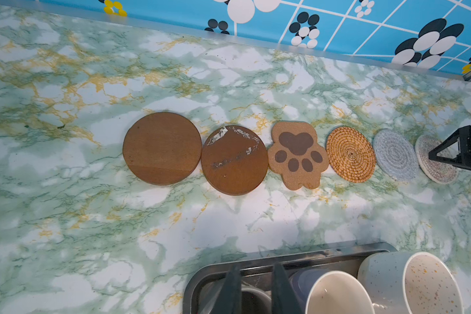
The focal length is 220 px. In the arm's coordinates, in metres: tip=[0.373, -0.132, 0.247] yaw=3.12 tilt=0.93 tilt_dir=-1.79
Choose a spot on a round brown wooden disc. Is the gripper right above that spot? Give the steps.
Round brown wooden disc: at (162, 149)
Spot straight below the gripper: (207, 264)
Error right in the picture ≈ -0.080 m
Error up in the picture ≈ 0.146 m
Picture right, in the arm's axes = (cos(yaw), sin(yaw)) = (cos(3.12), sin(3.12)) = (-1.000, 0.022)
Picture up, in the arm's axes = (-sin(yaw), cos(yaw)) = (-0.022, -1.000)
Move = error right · picture right + error up · picture up = -0.080 · (-1.000, 0.022) + 0.146 · (-0.022, -1.000) = (0.077, -0.148) m
New position = tip + move = (0.373, -0.132) + (0.077, -0.148) = (0.450, -0.280) m
Length of the move = √(0.077² + (-0.148)²) = 0.167 m
Lined up (within 0.02 m)? 0.167 ≥ 0.02, so no
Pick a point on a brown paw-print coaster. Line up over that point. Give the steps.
Brown paw-print coaster: at (297, 157)
Spot straight below the gripper: (207, 264)
Error right in the picture ≈ 0.143 m
Error up in the picture ≈ 0.159 m
Picture right, in the arm's axes = (cos(yaw), sin(yaw)) = (cos(3.12), sin(3.12)) = (-1.000, 0.022)
Picture up, in the arm's axes = (-sin(yaw), cos(yaw)) = (-0.022, -1.000)
Move = error right · picture right + error up · picture up = 0.143 · (-1.000, 0.022) + 0.159 · (-0.022, -1.000) = (-0.146, -0.156) m
New position = tip + move = (0.373, -0.132) + (-0.146, -0.156) = (0.227, -0.288) m
Length of the move = √((-0.146)² + (-0.156)²) = 0.214 m
Already lined up (within 0.02 m)? 0.214 ≥ 0.02, so no
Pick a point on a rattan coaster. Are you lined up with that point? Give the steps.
Rattan coaster: at (349, 149)
Spot straight below the gripper: (207, 264)
Error right in the picture ≈ 0.255 m
Error up in the picture ≈ 0.187 m
Picture right, in the arm's axes = (cos(yaw), sin(yaw)) = (cos(3.12), sin(3.12)) = (-1.000, 0.022)
Picture up, in the arm's axes = (-sin(yaw), cos(yaw)) = (-0.022, -1.000)
Move = error right · picture right + error up · picture up = 0.255 · (-1.000, 0.022) + 0.187 · (-0.022, -1.000) = (-0.259, -0.181) m
New position = tip + move = (0.373, -0.132) + (-0.259, -0.181) = (0.114, -0.313) m
Length of the move = √((-0.259)² + (-0.181)²) = 0.316 m
Lined up (within 0.02 m)? 0.316 ≥ 0.02, so no
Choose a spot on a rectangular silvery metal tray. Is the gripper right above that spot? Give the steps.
Rectangular silvery metal tray: at (340, 257)
Spot straight below the gripper: (207, 264)
Error right in the picture ≈ 0.202 m
Error up in the picture ≈ 0.007 m
Picture right, in the arm's axes = (cos(yaw), sin(yaw)) = (cos(3.12), sin(3.12)) = (-1.000, 0.022)
Picture up, in the arm's axes = (-sin(yaw), cos(yaw)) = (-0.022, -1.000)
Move = error right · picture right + error up · picture up = 0.202 · (-1.000, 0.022) + 0.007 · (-0.022, -1.000) = (-0.202, -0.003) m
New position = tip + move = (0.373, -0.132) + (-0.202, -0.003) = (0.171, -0.135) m
Length of the move = √((-0.202)² + (-0.003)²) = 0.202 m
Lined up (within 0.02 m)? 0.202 ≥ 0.02, so no
